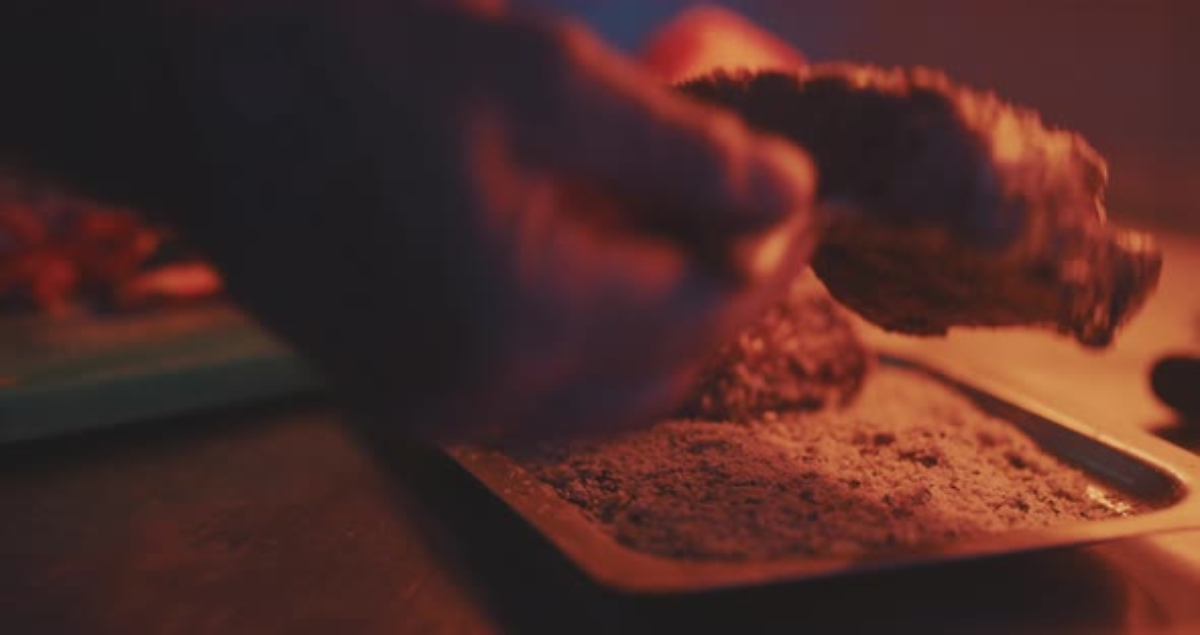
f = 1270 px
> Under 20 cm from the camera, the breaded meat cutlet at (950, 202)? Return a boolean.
false
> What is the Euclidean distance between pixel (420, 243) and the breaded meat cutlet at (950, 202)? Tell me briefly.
As the crow flies, pixel (420, 243) to the breaded meat cutlet at (950, 202) is 15.4 cm.
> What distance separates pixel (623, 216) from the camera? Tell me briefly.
The z-distance from the camera to pixel (623, 216) is 31.6 cm.
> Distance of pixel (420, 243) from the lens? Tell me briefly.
Seen from the camera, pixel (420, 243) lies at a depth of 29.0 cm.
